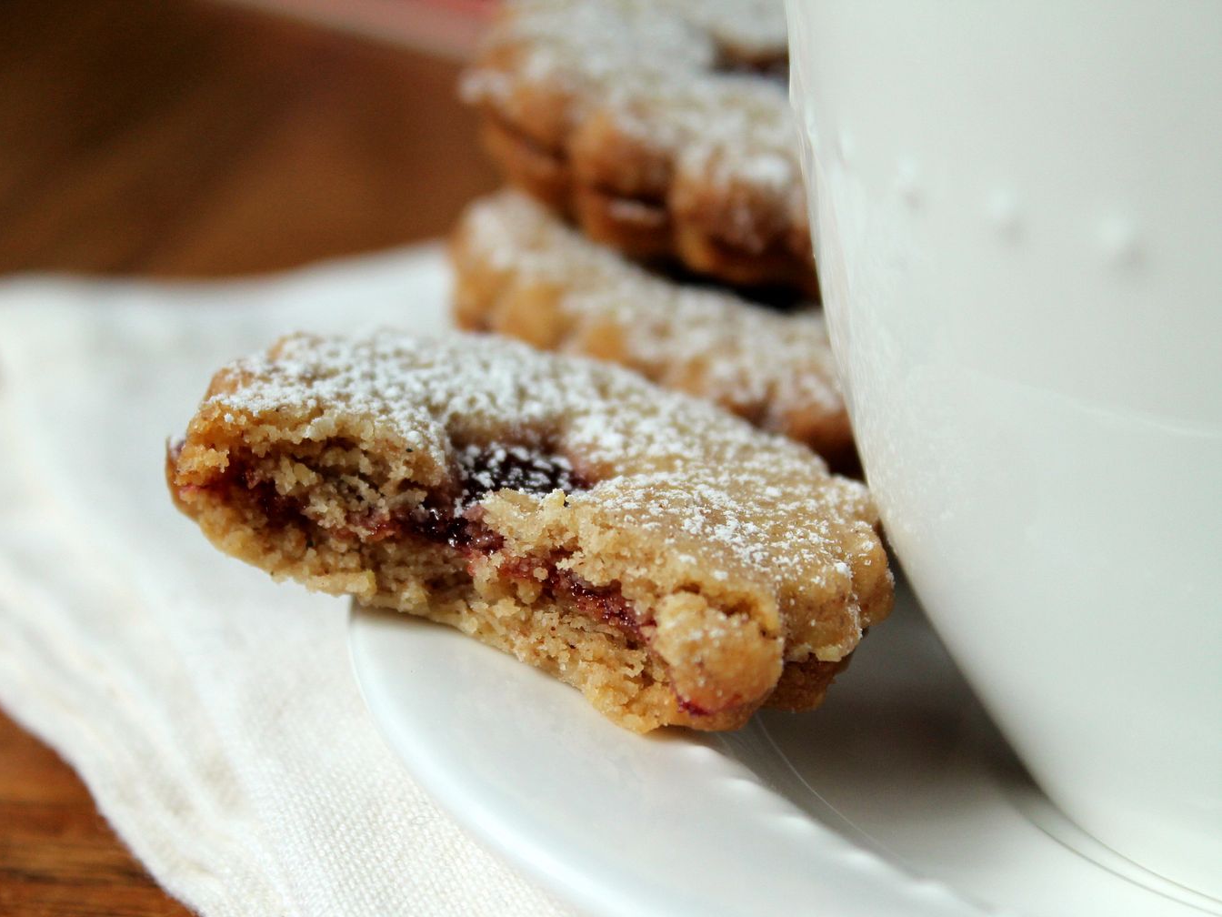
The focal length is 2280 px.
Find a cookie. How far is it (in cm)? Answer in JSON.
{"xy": [545, 518], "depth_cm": 17.8}
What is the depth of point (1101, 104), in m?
0.146
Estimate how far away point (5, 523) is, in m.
0.244
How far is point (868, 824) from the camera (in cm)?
17.7
